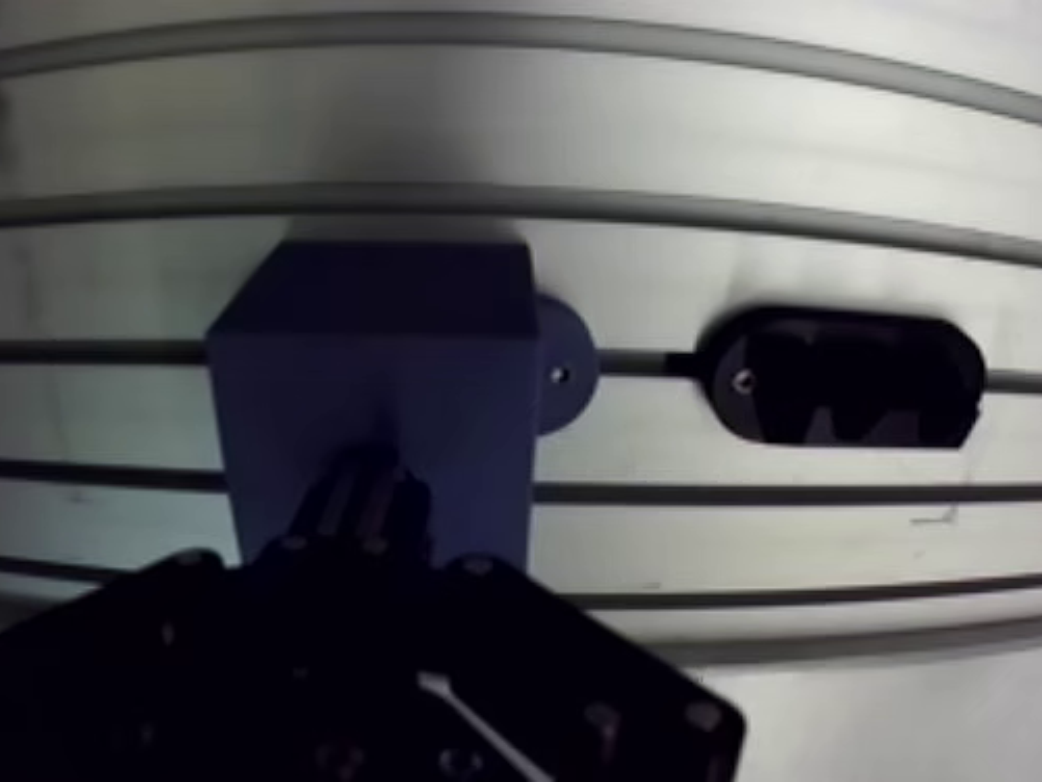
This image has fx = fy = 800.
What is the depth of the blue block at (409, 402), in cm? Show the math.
Actual size ≈ 7.3 cm
Opposite edges: (215, 398), (536, 405)
Size in the image = sqrt((536 - 215)^2 + (405 - 398)^2) = 321 px
Depth = focal length * actual size / size in the image = 800 * 7.3 / 321 = 18.2 cm
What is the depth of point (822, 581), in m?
0.297
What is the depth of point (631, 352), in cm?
25.5
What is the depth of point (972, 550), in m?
0.294
